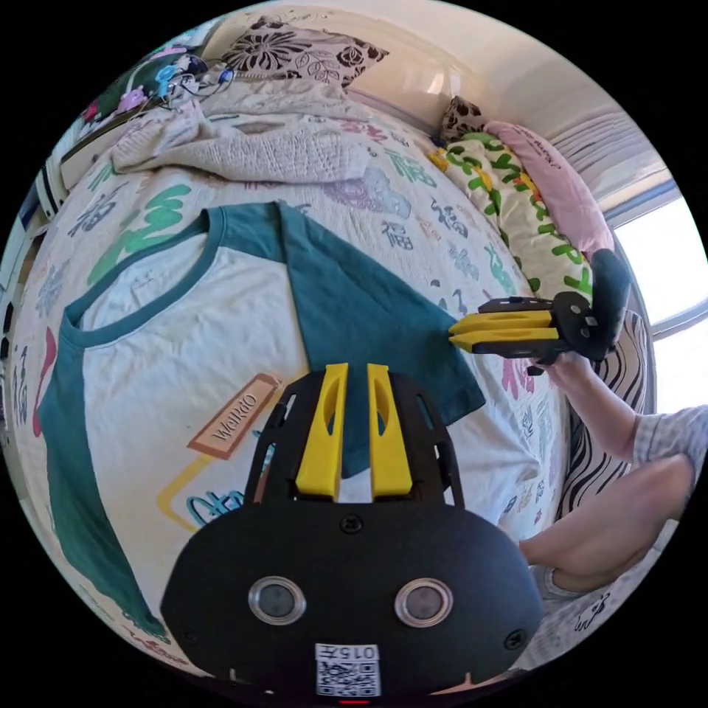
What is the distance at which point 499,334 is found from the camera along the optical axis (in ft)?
0.552

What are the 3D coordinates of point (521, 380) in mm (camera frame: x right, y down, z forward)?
(309, 38, 314)

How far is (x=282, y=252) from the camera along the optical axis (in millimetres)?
177

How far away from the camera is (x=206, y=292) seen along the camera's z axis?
14.3 cm

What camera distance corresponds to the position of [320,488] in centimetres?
5.9

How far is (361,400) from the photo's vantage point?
0.581 ft

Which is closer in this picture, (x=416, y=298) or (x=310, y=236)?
(x=310, y=236)

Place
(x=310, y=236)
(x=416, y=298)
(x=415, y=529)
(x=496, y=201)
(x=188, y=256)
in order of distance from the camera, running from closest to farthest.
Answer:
1. (x=415, y=529)
2. (x=188, y=256)
3. (x=310, y=236)
4. (x=416, y=298)
5. (x=496, y=201)

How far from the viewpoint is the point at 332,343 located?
0.176m

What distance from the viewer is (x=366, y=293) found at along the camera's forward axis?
201 millimetres

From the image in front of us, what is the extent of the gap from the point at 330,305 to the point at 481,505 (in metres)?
0.327

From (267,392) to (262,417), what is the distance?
0.019m

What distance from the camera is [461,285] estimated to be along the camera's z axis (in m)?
0.289

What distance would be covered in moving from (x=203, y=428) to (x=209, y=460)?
24 millimetres

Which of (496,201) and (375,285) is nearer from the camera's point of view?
(375,285)

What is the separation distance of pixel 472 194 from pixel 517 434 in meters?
0.680

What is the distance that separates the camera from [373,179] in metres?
0.276

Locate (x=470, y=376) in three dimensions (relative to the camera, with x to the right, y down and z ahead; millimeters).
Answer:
(142, 20, 237)

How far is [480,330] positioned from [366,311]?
0.387 ft

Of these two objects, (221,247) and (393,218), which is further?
(393,218)

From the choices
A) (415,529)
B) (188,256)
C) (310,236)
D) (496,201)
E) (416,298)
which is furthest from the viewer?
(496,201)

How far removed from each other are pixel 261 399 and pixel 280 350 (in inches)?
1.64

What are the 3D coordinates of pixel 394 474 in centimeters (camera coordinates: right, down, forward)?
(1.3, 3.9, 6.4)
